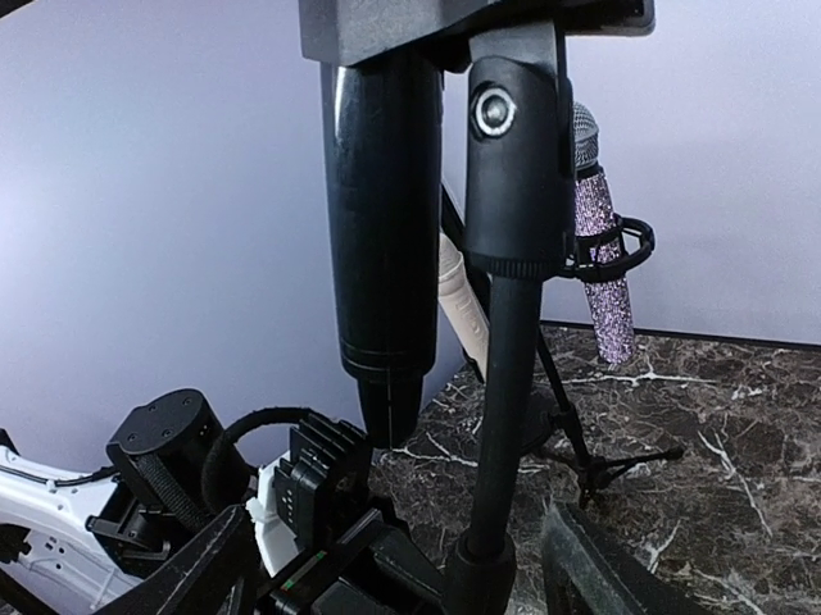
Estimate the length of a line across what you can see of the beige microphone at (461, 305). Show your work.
Actual size: about 3.7 cm
Edges: (445, 312), (477, 299)
Size in pixels = sqrt((477 - 445)^2 + (312 - 299)^2) = 35 px
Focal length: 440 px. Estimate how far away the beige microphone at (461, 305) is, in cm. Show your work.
Distance = focal length * actual size / size in pixels = 440 * 3.7 / 35 = 46.5 cm
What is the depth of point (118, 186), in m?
0.507
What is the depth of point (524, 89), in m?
0.077
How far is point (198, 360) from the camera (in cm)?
59.2
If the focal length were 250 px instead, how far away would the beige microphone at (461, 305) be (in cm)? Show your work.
Distance = focal length * actual size / size in pixels = 250 * 3.7 / 35 = 26.4 cm
